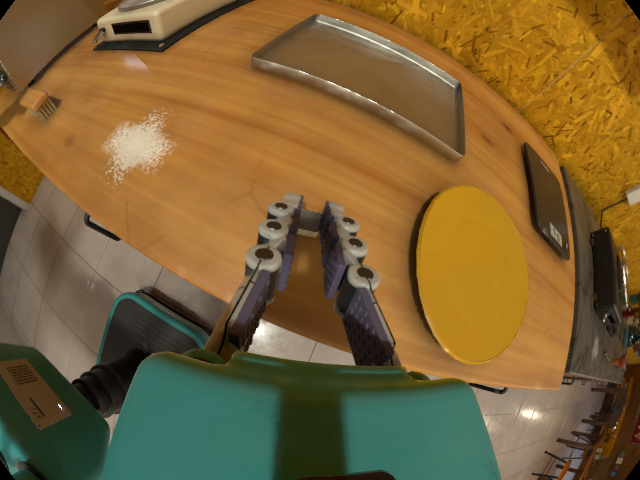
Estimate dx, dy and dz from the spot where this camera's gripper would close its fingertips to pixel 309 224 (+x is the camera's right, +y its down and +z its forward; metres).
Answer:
(-0.002, -0.001, 0.013)

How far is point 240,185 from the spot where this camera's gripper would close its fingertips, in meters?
0.087

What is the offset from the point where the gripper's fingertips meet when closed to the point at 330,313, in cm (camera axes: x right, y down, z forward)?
(1.4, 6.9, 3.3)

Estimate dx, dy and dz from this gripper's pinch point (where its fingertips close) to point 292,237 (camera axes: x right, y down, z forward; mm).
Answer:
(-7, 9, -40)

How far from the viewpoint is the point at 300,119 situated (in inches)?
8.90

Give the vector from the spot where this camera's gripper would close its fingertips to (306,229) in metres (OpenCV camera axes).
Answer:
(-0.004, 0.003, 0.012)

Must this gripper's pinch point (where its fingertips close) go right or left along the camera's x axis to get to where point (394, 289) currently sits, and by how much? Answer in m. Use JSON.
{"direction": "right", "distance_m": 0.072}

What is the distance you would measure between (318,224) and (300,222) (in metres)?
0.013

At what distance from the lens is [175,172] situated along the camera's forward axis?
18.4 centimetres

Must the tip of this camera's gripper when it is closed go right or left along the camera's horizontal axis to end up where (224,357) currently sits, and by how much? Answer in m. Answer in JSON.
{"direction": "left", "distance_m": 0.022}

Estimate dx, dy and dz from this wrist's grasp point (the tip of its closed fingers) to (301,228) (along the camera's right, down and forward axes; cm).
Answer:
(-0.7, 0.2, 1.1)

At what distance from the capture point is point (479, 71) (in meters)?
0.383

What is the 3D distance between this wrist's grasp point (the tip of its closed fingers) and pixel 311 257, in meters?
0.048

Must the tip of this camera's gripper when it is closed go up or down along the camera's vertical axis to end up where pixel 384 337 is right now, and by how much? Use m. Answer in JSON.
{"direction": "down", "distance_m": 0.043}

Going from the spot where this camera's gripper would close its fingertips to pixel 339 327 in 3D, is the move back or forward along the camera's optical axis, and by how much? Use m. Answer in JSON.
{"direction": "forward", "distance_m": 0.031}

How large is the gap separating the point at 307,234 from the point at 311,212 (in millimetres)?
16

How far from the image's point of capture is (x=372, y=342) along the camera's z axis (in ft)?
0.241

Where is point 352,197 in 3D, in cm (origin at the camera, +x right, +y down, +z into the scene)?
(3.0, -3.9, 21.3)

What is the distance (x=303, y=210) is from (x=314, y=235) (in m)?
0.020

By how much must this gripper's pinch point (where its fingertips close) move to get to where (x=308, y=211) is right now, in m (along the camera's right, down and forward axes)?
(-0.002, -0.010, 0.015)
